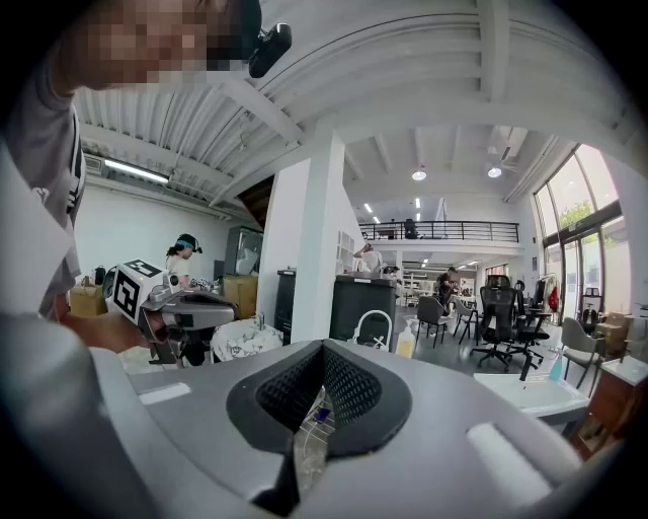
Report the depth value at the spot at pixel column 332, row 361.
about 0.09 m
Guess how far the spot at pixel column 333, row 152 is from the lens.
about 1.17 m
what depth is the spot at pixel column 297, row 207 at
about 2.16 m
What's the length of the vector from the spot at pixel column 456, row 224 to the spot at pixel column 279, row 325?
about 6.37 m
